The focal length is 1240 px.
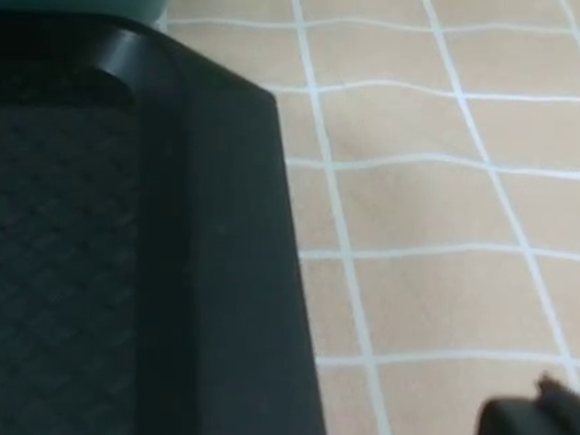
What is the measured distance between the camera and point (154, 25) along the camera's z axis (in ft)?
1.504

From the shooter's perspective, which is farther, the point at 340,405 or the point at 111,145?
the point at 111,145

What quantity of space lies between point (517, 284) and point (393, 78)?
10.7 centimetres

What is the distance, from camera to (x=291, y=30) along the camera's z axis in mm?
468

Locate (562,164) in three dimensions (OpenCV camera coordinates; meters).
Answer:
(0.089, -0.018, 0.424)

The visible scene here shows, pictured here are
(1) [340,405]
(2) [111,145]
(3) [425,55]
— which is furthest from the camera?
(3) [425,55]

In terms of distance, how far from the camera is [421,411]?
1.091ft

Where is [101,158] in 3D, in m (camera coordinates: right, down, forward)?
(-0.059, -0.018, 0.387)

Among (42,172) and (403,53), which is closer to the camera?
(42,172)

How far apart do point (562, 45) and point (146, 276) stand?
0.215m

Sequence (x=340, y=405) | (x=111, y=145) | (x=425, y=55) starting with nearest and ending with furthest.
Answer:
(x=340, y=405) → (x=111, y=145) → (x=425, y=55)

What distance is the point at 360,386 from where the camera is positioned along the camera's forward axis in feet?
1.104

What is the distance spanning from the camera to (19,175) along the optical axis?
37.5 centimetres

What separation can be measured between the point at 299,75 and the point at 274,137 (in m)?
0.091

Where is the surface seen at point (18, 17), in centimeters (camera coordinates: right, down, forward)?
(-9.4, -7.0, 42.0)

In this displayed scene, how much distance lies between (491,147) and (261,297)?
0.483 ft

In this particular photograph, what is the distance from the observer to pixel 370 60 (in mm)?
460

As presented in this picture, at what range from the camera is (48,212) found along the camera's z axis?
1.193 feet

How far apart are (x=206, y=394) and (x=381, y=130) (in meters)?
0.170

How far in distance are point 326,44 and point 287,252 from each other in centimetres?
16.3

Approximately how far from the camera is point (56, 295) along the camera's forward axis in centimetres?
33.8

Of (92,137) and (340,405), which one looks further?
(92,137)

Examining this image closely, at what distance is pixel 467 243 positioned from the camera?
38.6cm
